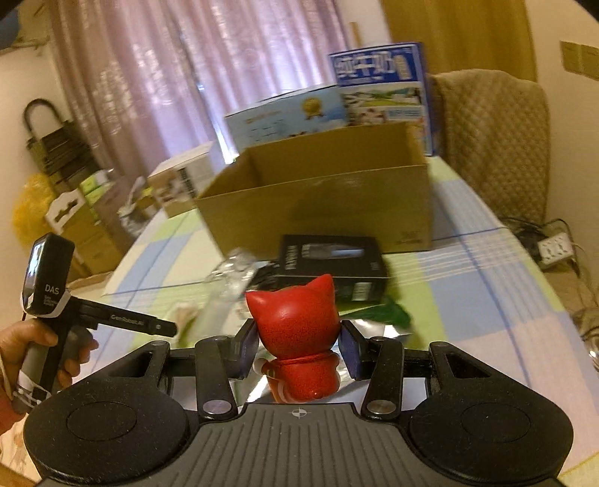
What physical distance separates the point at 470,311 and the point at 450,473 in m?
0.288

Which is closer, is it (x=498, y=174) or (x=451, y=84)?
(x=451, y=84)

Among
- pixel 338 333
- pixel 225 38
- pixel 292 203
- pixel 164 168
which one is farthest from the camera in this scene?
pixel 225 38

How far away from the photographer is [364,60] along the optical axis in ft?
1.665

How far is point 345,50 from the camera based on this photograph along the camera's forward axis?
3.733 feet

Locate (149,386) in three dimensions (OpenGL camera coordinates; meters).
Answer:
(-0.039, -0.033, -0.060)

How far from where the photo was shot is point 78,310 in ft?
0.675

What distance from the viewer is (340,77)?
57.0 centimetres

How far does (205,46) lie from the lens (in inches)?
45.07

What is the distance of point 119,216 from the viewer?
3.662 feet

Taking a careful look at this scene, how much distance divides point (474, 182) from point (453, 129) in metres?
0.171

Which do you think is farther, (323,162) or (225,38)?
(225,38)

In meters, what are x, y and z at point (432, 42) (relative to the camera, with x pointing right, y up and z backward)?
(0.352, 0.573, -0.509)

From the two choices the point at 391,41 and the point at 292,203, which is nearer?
the point at 292,203

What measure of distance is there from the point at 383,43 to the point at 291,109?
36.7cm

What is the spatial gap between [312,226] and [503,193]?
2.331 ft

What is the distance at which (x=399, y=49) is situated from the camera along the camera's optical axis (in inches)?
17.53

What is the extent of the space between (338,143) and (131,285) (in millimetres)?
507

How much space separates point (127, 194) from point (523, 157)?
173.0 cm

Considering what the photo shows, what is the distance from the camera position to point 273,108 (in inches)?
22.22

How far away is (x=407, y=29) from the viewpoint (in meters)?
0.499

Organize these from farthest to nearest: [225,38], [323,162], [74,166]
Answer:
[74,166]
[225,38]
[323,162]

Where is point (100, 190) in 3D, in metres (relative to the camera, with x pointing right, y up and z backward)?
(-1.098, 0.379, -1.233)
